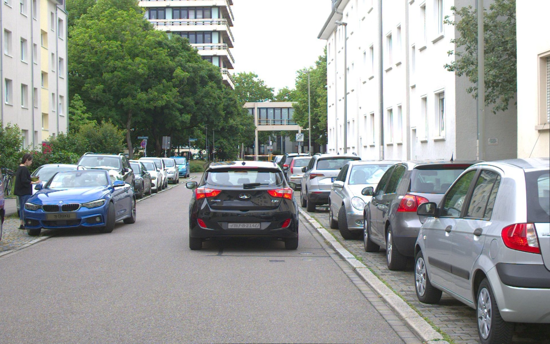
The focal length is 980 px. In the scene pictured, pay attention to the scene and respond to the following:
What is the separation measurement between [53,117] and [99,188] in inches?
1845

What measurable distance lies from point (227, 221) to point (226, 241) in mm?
697

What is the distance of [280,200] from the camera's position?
15.1 metres

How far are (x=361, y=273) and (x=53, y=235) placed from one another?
9322mm

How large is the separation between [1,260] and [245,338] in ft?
27.6

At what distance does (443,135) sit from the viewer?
3123cm

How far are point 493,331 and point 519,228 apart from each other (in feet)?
2.78

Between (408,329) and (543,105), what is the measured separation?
12468 millimetres

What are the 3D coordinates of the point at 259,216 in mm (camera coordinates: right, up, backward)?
(-204, -735, -15106)

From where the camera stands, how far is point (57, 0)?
6666 centimetres

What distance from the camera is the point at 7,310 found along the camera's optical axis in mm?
10026

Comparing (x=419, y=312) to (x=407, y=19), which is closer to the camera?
(x=419, y=312)

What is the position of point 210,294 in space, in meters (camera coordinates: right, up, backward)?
(-0.69, -1.38, -10.83)

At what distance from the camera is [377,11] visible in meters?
45.7

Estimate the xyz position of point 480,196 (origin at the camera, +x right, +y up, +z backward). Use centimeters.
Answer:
(180, -24, -849)

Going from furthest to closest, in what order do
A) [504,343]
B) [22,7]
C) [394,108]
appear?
[22,7], [394,108], [504,343]

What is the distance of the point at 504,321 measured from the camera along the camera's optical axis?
7273 mm

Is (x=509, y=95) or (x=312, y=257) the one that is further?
(x=509, y=95)

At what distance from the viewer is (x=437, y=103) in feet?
105

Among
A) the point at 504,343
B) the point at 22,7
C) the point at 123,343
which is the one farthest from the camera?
the point at 22,7

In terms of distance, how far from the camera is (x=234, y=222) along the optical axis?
49.2 feet

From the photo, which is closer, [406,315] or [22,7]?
[406,315]

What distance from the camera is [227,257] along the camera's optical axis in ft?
48.7
